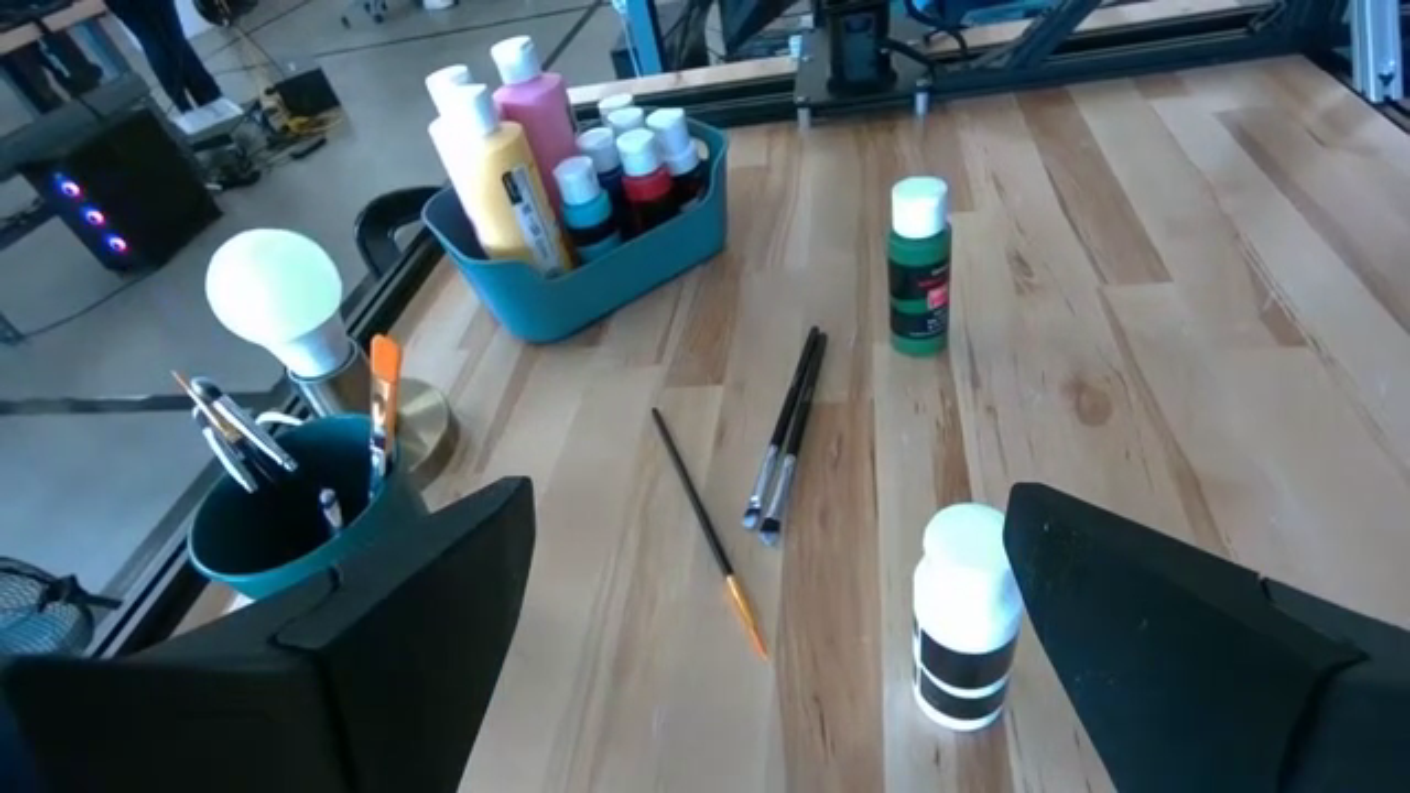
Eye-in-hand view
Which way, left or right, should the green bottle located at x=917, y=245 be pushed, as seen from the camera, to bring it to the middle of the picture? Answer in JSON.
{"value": "left"}
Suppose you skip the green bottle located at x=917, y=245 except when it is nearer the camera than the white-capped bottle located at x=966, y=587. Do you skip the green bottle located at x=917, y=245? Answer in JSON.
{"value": "yes"}
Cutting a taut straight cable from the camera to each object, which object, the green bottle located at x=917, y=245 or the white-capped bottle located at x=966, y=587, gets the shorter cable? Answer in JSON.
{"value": "the white-capped bottle"}
